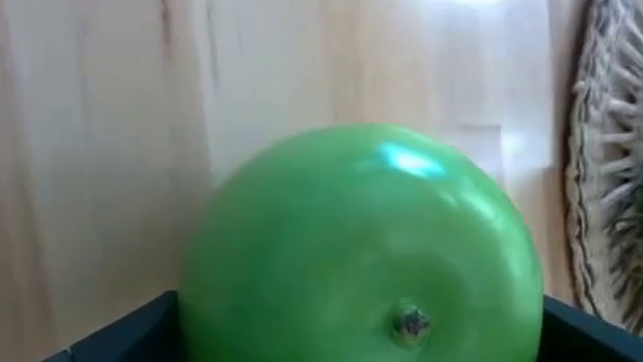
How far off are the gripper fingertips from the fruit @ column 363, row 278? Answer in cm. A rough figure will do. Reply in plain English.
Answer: Straight-line range from the fingertips to the fruit @ column 363, row 278: 4 centimetres.
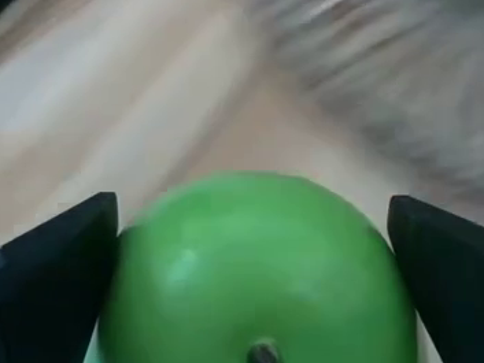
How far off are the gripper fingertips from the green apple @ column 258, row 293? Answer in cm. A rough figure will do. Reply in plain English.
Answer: Straight-line range from the fingertips to the green apple @ column 258, row 293: 3 centimetres.
